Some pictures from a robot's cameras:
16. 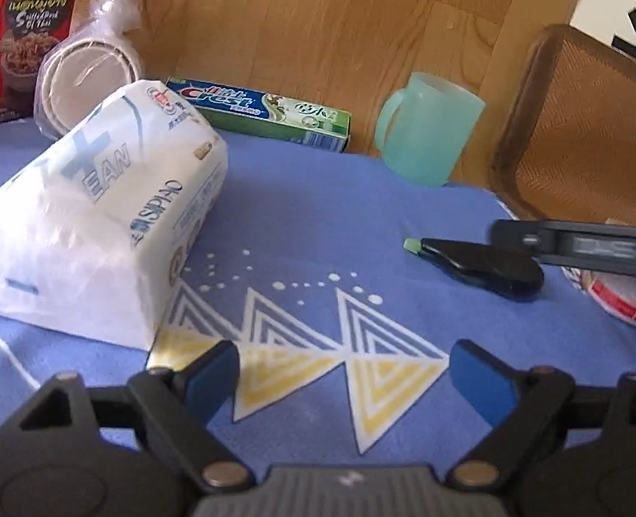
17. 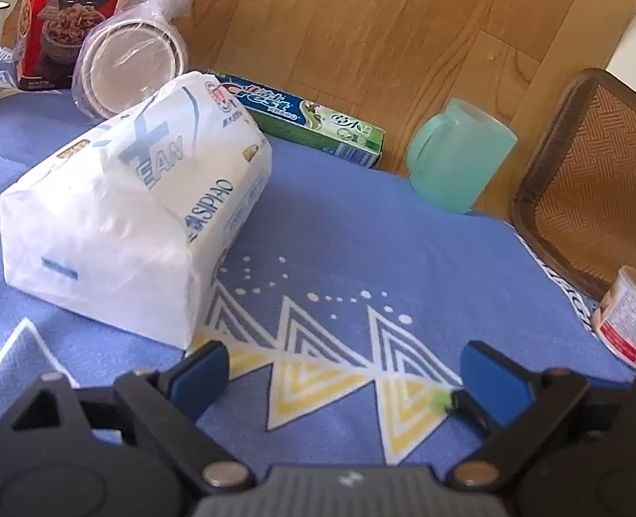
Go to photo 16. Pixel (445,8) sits forty centimetres from the camera.
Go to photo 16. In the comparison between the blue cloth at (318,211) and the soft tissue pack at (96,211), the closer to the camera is the soft tissue pack.
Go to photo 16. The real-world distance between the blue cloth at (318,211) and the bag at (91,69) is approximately twenty-two centimetres.
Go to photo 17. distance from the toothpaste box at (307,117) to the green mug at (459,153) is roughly sixteen centimetres
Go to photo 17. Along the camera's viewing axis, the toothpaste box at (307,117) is forty-one centimetres out.
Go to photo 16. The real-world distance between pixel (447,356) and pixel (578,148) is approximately forty-two centimetres.
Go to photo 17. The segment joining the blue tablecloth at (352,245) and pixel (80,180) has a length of eighteen centimetres.
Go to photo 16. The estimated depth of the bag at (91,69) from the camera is twenty-eight centimetres.
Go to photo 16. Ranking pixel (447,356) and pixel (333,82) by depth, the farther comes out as pixel (333,82).
